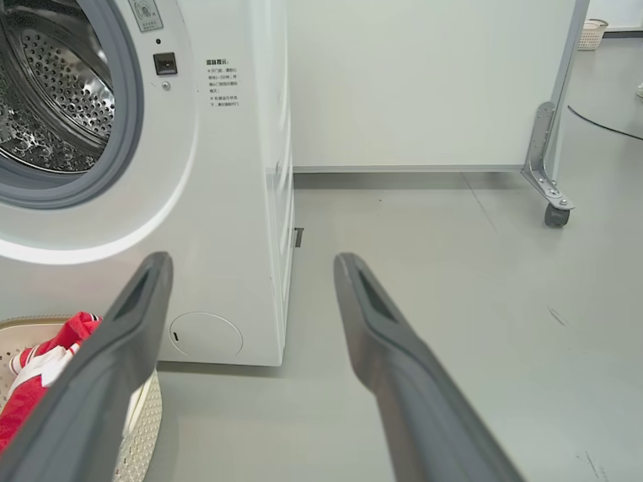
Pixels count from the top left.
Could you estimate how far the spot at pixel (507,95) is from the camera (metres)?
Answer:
1.01 metres
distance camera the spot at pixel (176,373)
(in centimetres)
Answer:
63 centimetres
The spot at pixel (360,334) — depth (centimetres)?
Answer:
10 centimetres
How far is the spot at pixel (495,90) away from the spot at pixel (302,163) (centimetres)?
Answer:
45 centimetres
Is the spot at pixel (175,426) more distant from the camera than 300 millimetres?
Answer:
yes
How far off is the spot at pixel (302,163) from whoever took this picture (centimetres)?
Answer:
109 centimetres
